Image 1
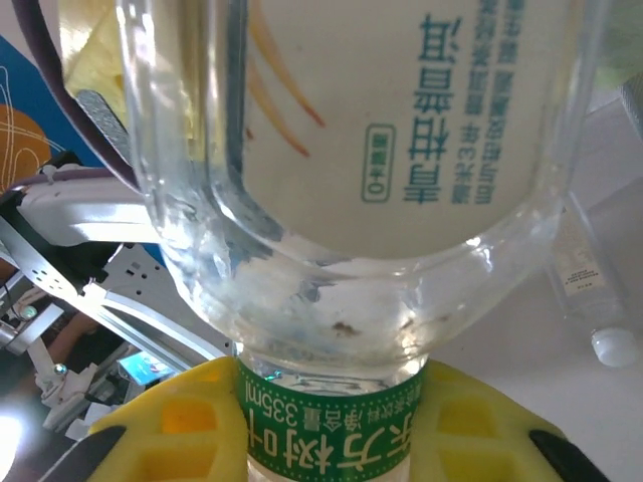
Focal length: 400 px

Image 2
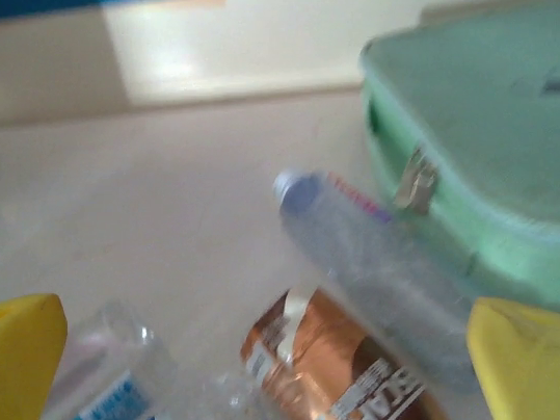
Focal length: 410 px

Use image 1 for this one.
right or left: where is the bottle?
Right

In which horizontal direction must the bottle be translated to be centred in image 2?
Left

